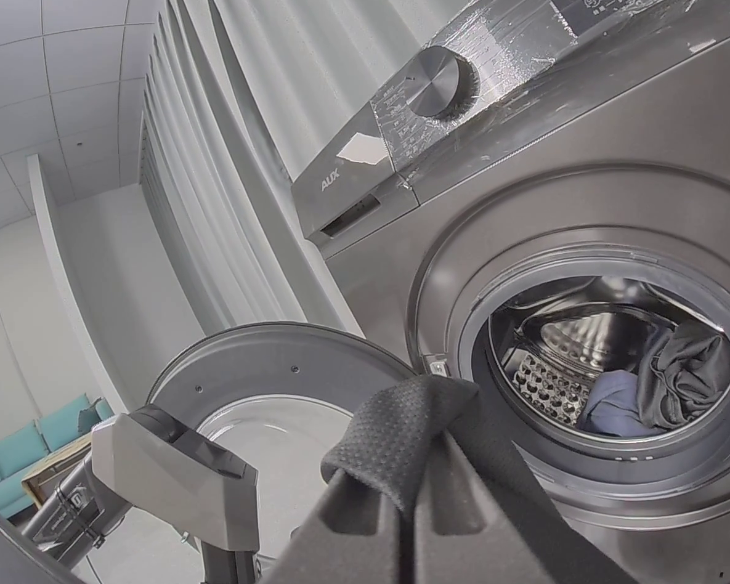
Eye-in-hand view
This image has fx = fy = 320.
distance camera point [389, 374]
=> 394 millimetres or so.
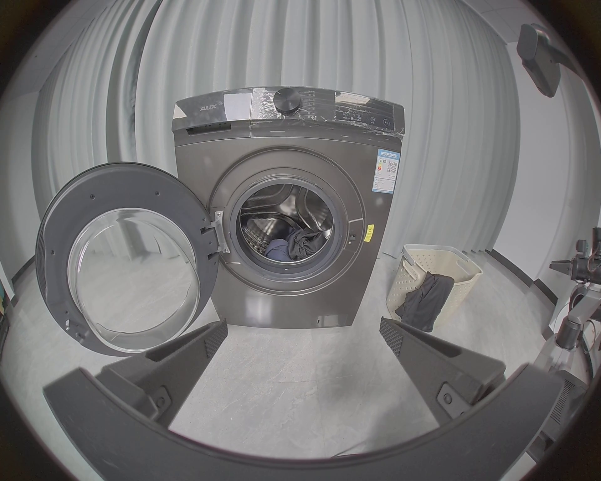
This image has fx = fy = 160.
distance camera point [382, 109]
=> 306 millimetres or so.
